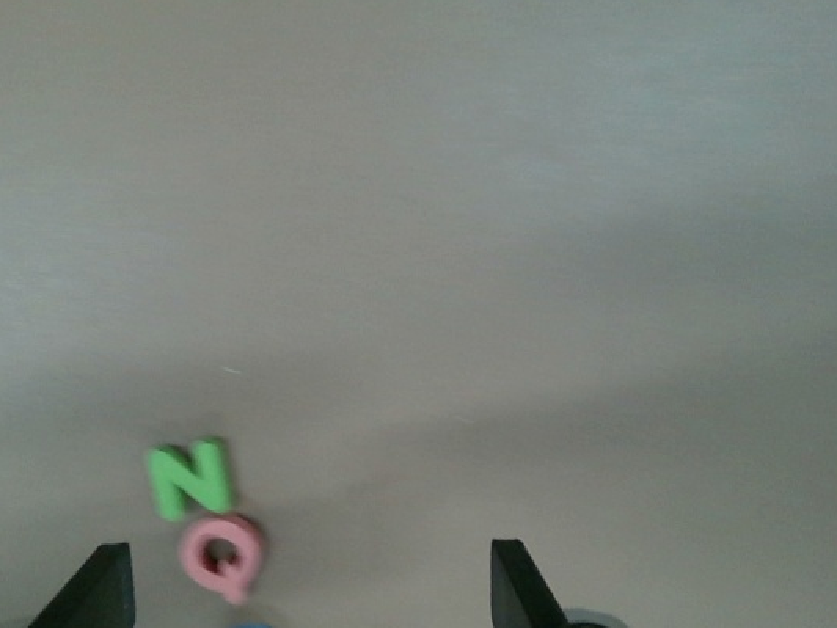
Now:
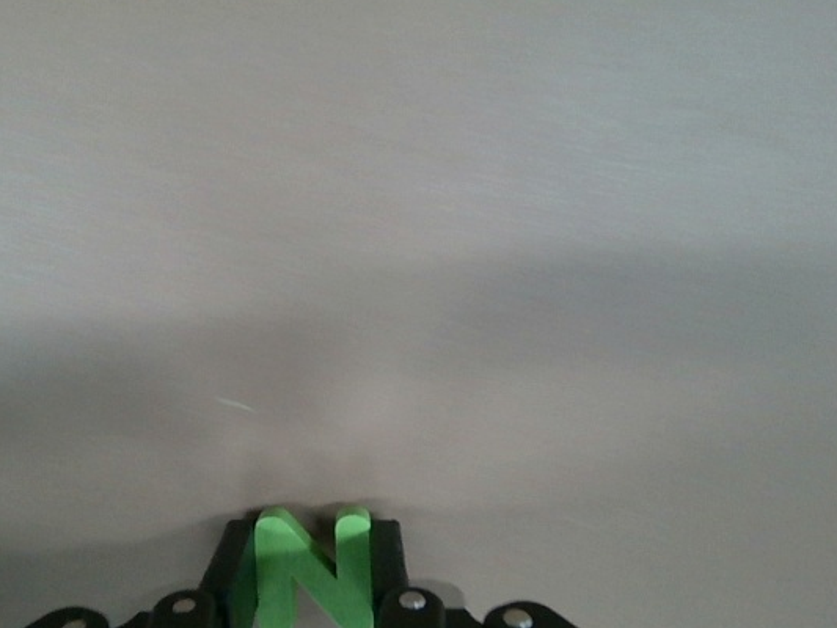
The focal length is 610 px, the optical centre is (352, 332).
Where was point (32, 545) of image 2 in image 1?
[132, 473]
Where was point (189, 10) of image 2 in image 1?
[176, 137]
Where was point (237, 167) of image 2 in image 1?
[219, 226]
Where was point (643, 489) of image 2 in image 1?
[516, 396]
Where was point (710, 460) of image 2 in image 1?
[562, 371]
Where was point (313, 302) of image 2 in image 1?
[277, 302]
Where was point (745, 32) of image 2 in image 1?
[534, 82]
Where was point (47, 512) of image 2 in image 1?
[138, 452]
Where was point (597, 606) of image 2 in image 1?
[498, 479]
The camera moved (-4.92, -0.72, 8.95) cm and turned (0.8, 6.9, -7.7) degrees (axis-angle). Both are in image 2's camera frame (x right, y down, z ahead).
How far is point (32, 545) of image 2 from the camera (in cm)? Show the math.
In image 1: (132, 473)
Lens distortion: small
Without the rotation = (132, 473) rotated by (-0.8, -6.9, 7.7) degrees = (25, 452)
Shift in y = 452 - 545 = -93 px
Pixels from centre = 452 - 332 = 120 px
Depth = (focal length * move down - pixels from centre * move ahead) / shift = (610 * (-0.72) - 120 * 8.95) / (-93) = (-439.2 - 1074) / (-93) = -1513.2 / (-93) = 16.3 cm
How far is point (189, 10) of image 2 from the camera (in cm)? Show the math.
In image 1: (176, 137)
Lens distortion: small
Without the rotation = (176, 137) rotated by (-0.8, -6.9, 7.7) degrees = (123, 111)
Shift in y = 111 - 10 = 101 px
Pixels from centre = 111 - 332 = -221 px
Depth = (focal length * move down - pixels from centre * move ahead) / shift = (610 * (-0.72) - (-221) * 8.95) / 101 = (-439.2 - (-1977.95)) / 101 = 1538.75 / 101 = 15.2 cm
